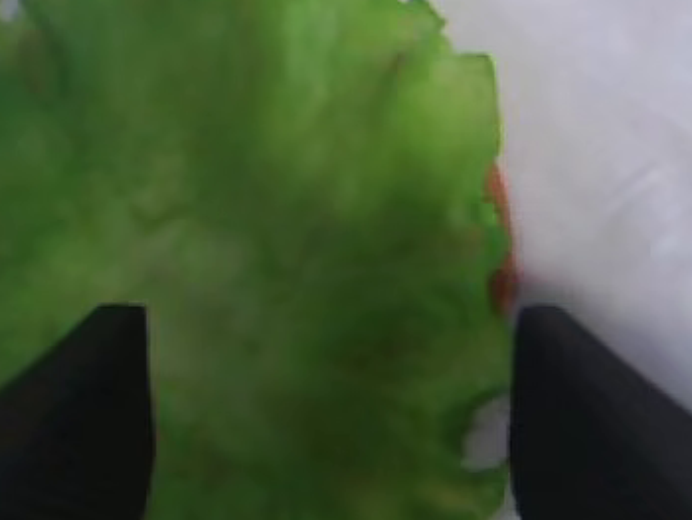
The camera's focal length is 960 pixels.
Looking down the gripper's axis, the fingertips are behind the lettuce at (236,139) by four centimetres.
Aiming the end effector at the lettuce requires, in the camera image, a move up.
